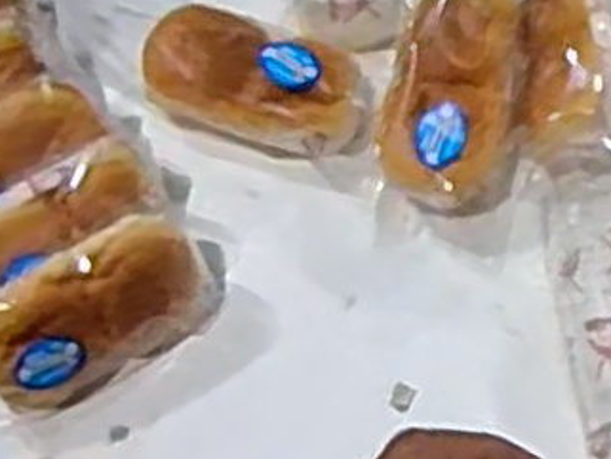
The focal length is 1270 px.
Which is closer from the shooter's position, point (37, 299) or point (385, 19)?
point (37, 299)

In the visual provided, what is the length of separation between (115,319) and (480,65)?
26.2 centimetres

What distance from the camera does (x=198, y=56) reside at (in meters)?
0.791

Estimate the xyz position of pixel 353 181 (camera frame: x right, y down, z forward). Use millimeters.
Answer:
(29, -29, 780)

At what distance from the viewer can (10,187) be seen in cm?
73.4

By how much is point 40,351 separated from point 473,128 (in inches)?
10.79

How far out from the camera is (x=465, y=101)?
2.481 feet

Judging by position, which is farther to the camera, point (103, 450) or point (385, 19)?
point (385, 19)

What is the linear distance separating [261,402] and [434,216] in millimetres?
155

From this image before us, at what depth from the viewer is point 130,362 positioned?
73.9cm

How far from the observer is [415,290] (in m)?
0.744

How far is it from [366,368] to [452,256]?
3.53 inches

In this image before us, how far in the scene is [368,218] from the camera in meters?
0.765

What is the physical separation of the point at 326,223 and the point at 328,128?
0.201 feet

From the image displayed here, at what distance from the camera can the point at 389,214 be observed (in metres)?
0.763

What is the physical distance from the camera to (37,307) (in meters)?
0.685

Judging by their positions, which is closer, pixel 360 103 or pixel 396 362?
pixel 396 362

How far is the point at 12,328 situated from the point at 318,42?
26.9cm

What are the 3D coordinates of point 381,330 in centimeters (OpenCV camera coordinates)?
(4.4, 5.8, 73.0)

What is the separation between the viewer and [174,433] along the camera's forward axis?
716mm

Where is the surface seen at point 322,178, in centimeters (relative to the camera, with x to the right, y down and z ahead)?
(1.1, -3.2, 78.9)
